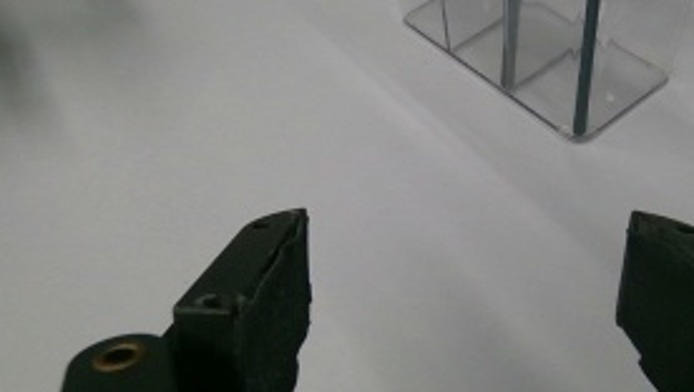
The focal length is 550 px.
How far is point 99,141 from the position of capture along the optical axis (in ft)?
0.951

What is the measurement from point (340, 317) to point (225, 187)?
8.8cm

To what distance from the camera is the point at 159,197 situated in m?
0.255

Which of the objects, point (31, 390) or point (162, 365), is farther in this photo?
point (31, 390)

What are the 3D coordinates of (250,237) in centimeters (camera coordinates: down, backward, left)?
(0.7, -9.0, 1.5)

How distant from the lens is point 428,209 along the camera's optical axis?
213 mm

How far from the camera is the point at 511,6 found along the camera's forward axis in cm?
19.9

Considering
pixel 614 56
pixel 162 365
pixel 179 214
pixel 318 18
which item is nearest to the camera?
pixel 162 365

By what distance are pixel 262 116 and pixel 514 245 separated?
13.8 cm

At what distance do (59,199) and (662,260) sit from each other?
264mm

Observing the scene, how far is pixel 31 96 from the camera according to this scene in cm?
33.0

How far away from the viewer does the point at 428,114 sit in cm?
24.4

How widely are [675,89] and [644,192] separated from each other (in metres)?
0.058

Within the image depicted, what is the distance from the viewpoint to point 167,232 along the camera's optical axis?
0.791 feet

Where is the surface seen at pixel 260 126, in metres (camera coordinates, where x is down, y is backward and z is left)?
(-0.033, -0.266, 0.040)

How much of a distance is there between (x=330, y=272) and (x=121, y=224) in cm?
10.3

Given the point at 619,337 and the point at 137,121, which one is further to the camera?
the point at 137,121

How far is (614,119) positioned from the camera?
0.215m

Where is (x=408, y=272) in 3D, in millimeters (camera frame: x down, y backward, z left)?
(28, -198, -23)

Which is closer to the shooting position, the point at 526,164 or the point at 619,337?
the point at 619,337

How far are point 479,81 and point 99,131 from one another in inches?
7.62

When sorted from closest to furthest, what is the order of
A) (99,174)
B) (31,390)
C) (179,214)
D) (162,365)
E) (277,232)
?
1. (162,365)
2. (277,232)
3. (31,390)
4. (179,214)
5. (99,174)

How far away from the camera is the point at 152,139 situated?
281 millimetres
